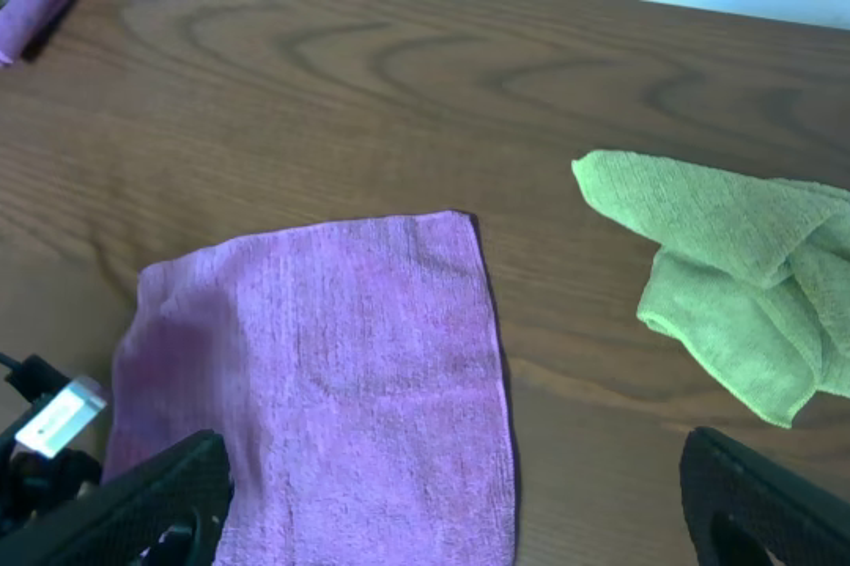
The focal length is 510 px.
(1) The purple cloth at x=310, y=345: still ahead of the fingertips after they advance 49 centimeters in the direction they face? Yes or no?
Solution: No
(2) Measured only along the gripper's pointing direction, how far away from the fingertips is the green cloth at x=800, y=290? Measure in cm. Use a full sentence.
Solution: The fingertips would come level with the green cloth at x=800, y=290 after a forward move of 24.0 centimeters.
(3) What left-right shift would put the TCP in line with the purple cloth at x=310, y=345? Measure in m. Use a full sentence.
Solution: Lining my fingers up with the purple cloth at x=310, y=345 takes a sideways move of 0.108 meters left.
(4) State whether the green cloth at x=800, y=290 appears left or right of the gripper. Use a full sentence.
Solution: To bring the tool in line with the green cloth at x=800, y=290, nudge it right.
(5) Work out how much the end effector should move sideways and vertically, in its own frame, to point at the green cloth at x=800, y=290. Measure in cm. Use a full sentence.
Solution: The alignment correction needed for the green cloth at x=800, y=290 in the gripper frame is 23.8 centimeters right and 7.7 centimeters down.
